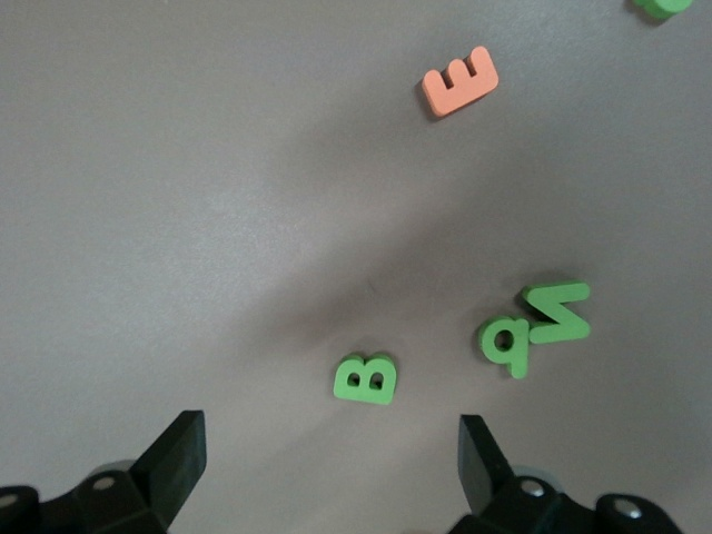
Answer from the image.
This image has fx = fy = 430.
In this photo, of the surface at <322, 514> and the surface at <537, 481>, the more distant one is the surface at <322, 514>.
The z-distance from the camera to the surface at <264, 310> is 22.2cm.
Relative to the camera, the surface at <254, 30> sits at a depth of 19.8cm.
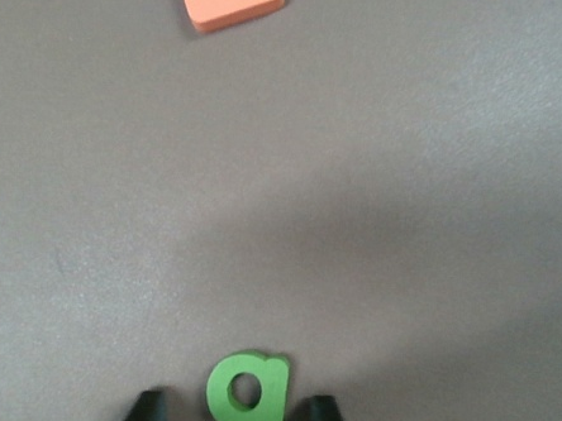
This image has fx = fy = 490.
The z-distance from the camera to the surface at <255, 291> is 15.6cm.
Relative to the camera, the surface at <403, 324> sits at a depth of 15.5cm.
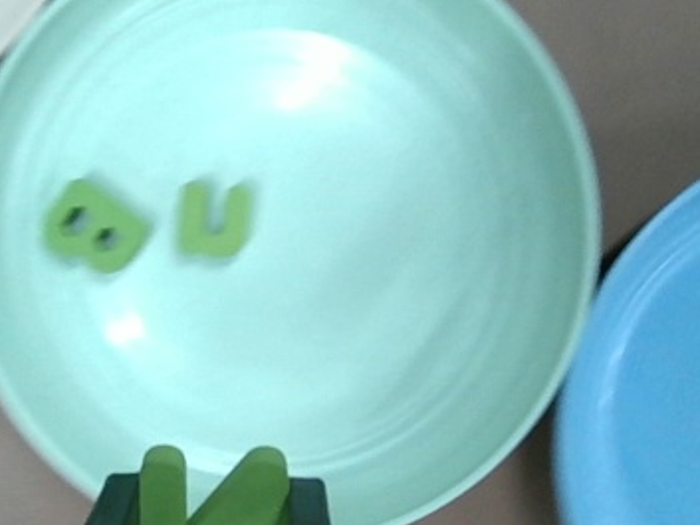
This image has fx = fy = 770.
The z-distance from the camera to the surface at <133, 40> is 24.4cm.
Relative to the camera, the surface at <290, 260> sits at a depth of 25.8cm.
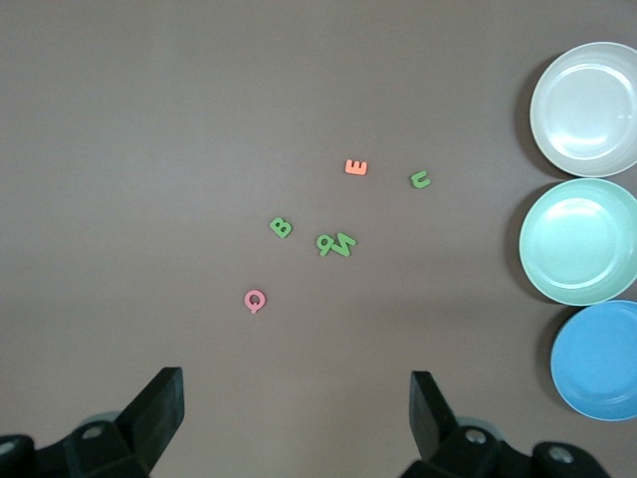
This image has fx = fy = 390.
The z-distance from the camera to the surface at <284, 96> is 60.8cm.
Relative to the camera, the surface at <551, 264> sits at a depth of 61.3cm.
